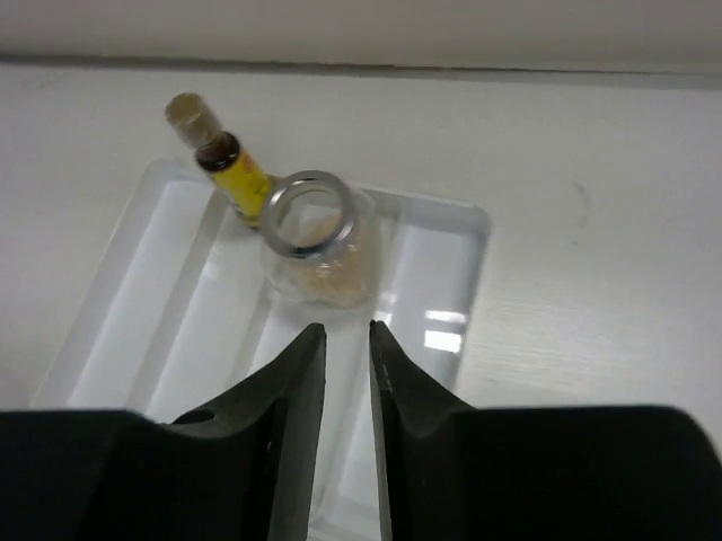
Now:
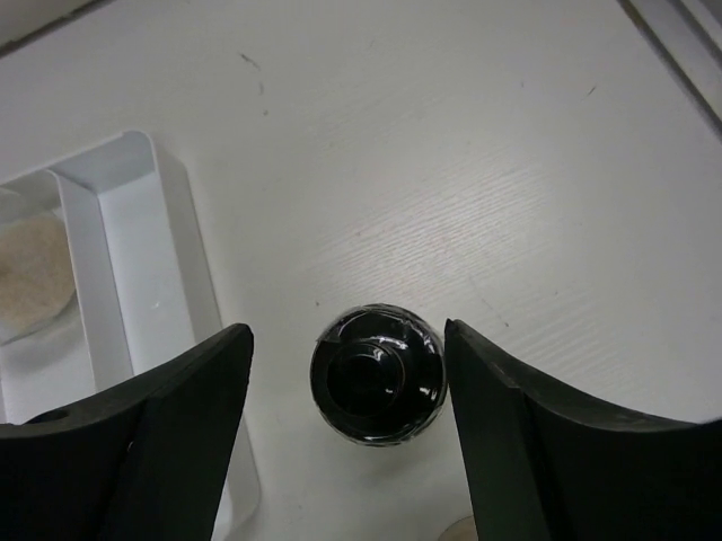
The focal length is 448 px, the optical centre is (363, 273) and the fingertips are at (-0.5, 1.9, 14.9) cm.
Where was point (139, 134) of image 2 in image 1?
[483, 213]
